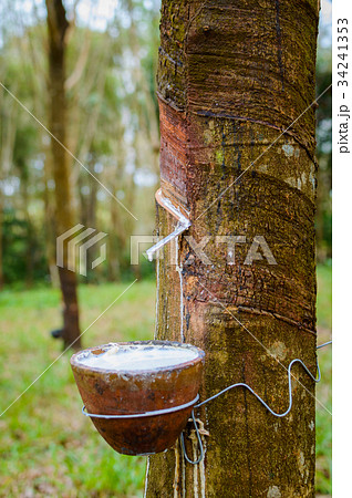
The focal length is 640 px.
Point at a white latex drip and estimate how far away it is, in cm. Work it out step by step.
Position in the image: (180, 291)
Edges: (177, 237), (183, 342)
Apparent size = √((183 − 177)² + (342 − 237)²) = 105 px
Actual size ≈ 11.9 cm
Distance from the camera = focal length × actual size / apparent size = 640 × 11.9 / 105 = 72.5 cm
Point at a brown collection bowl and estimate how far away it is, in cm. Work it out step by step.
Position in the image: (140, 398)
Edges: (82, 398), (196, 400)
Apparent size = √((196 − 82)² + (400 − 398)²) = 114 px
Actual size ≈ 11.0 cm
Distance from the camera = focal length × actual size / apparent size = 640 × 11.0 / 114 = 61.8 cm
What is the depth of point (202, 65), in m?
0.702
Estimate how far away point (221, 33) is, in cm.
69.3
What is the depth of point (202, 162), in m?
0.703
